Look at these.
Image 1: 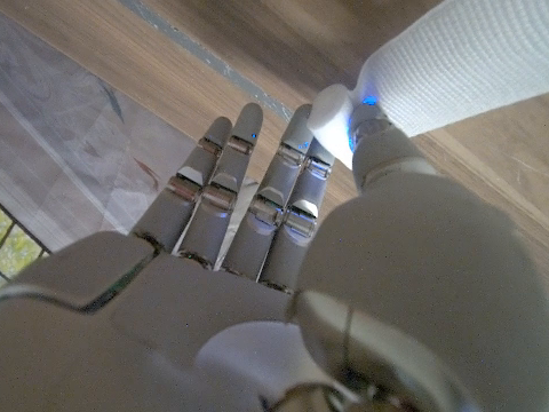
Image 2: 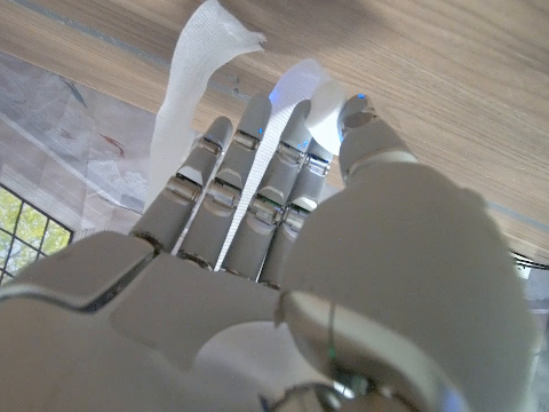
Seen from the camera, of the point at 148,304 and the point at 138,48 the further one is the point at 138,48.
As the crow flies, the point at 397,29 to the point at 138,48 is 263 mm.
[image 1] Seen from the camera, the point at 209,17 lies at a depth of 157 mm.
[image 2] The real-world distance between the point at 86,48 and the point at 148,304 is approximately 408 mm.
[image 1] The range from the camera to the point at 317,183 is 129 mm.
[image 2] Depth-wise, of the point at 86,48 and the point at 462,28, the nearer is the point at 462,28.
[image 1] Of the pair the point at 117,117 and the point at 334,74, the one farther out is the point at 117,117.
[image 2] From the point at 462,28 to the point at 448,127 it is 113 mm.
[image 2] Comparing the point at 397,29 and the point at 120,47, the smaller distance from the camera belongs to the point at 397,29.
